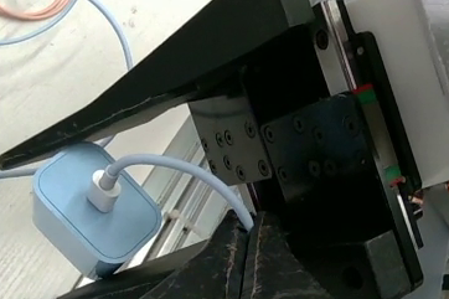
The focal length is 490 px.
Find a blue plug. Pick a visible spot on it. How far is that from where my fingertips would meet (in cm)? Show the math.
Where the fingertips would meet: at (254, 223), depth: about 14.9 cm
Blue plug: at (98, 241), depth: about 16.1 cm
Forward = object depth - fingertip depth = 16.1 - 14.9 = 1.2 cm
Right of the fingertips: about -5.2 cm
Down from the fingertips: about 0.7 cm
Distance = sqrt(forward^2 + right^2 + down^2) = sqrt(1.2^2 + (-5.2)^2 + 0.7^2) = 5.4 cm
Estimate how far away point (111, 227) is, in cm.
16.6
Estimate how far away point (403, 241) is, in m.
0.140
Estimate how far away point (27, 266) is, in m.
0.356
